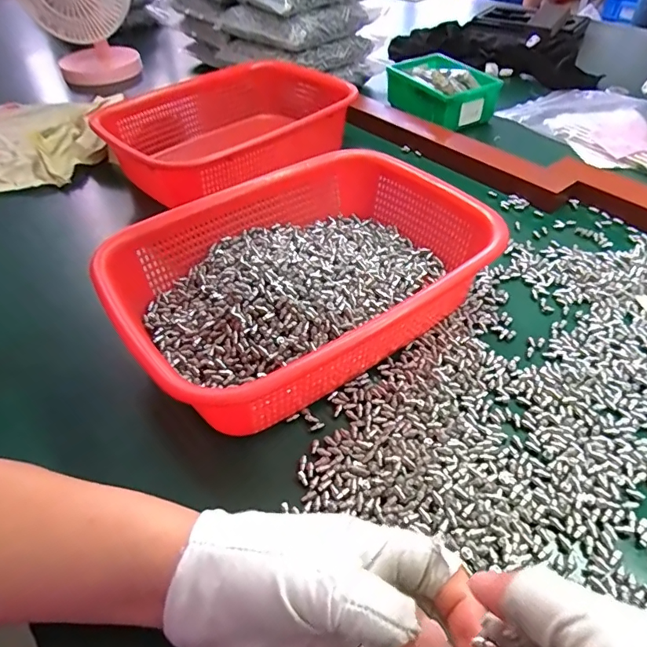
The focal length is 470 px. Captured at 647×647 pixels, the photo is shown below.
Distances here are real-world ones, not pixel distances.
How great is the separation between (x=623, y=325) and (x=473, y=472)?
0.642 feet

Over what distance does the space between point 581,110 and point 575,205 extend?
23.6 cm

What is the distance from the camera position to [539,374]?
346 millimetres

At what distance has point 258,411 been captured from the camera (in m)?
0.29

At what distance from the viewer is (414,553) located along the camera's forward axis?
0.20 m

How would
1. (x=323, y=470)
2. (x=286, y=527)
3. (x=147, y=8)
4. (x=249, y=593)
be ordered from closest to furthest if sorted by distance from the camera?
(x=249, y=593), (x=286, y=527), (x=323, y=470), (x=147, y=8)

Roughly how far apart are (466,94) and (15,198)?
0.58 metres

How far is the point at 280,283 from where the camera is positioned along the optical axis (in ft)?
1.18

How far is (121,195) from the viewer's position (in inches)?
24.60

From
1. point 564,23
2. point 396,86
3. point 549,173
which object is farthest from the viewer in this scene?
point 564,23

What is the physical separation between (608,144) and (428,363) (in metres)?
0.43

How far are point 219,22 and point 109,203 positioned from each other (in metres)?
0.36

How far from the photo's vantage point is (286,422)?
0.33 metres

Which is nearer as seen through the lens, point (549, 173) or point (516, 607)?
point (516, 607)

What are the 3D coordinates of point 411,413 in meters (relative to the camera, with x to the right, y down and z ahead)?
(0.060, 0.062, 0.324)

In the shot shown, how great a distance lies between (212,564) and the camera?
0.18 m

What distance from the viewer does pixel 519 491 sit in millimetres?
283

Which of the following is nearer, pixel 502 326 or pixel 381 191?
pixel 502 326

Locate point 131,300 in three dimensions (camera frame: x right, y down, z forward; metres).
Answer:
(-0.155, -0.019, 0.381)

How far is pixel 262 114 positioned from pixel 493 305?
0.49 m

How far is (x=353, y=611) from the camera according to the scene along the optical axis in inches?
6.62

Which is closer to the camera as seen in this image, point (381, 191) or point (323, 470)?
point (323, 470)

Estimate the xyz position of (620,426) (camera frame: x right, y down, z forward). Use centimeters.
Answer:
(20.0, 6.9, 31.6)
